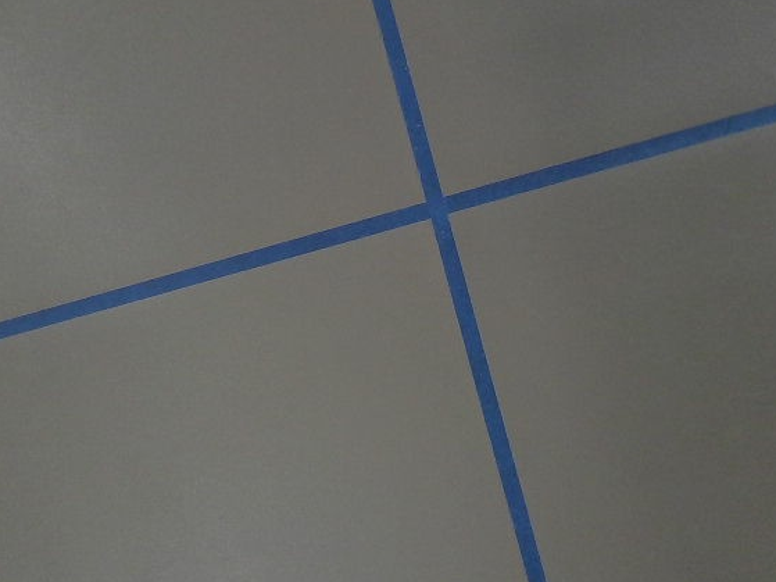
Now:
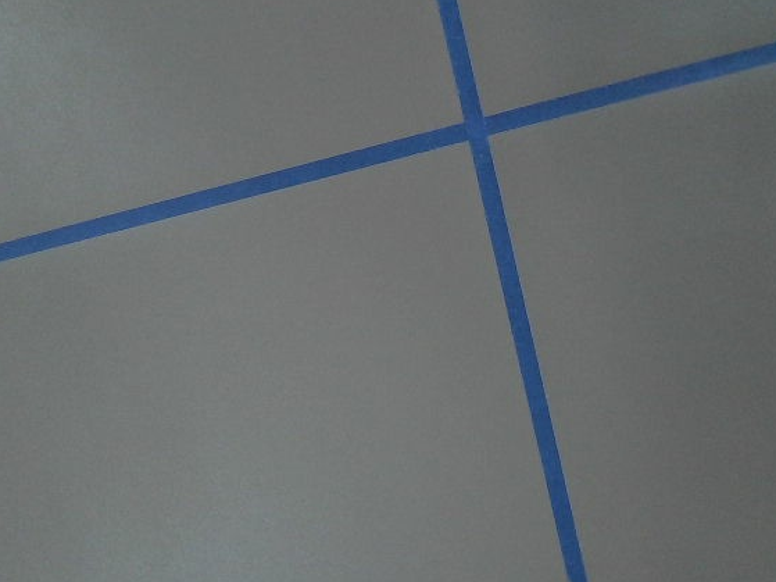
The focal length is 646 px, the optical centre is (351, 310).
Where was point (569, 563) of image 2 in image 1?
out of view
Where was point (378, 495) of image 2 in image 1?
[359, 551]
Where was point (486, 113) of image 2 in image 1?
[446, 193]
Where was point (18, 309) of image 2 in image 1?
[16, 383]
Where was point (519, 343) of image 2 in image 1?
[486, 405]
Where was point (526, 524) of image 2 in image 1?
[500, 575]
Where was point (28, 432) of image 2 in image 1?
[26, 500]
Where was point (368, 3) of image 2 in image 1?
[335, 95]
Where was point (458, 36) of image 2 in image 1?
[418, 124]
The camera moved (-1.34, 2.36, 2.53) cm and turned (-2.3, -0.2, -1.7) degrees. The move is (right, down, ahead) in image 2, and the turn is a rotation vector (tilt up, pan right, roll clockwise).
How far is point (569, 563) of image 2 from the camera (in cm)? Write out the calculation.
Match in image 1: out of view, so can't triangulate
Estimated depth ≈ 35.5 cm
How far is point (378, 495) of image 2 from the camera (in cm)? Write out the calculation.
Match in image 1: (359, 551)
Lens distortion: small
With the camera's turn undone = (359, 551) rotated by (2.3, 0.2, 1.7) degrees = (354, 522)
Disparity in y = 522 - 495 = 27 px
Pixels from centre = 522 - 310 = 212 px
Depth = (focal length × move down - pixels from centre × move ahead) / disparity = (646 × 2.36 - 212 × 2.53) / 27 = (1524.56 - 536.36) / 27 = 988.2 / 27 = 36.6 cm
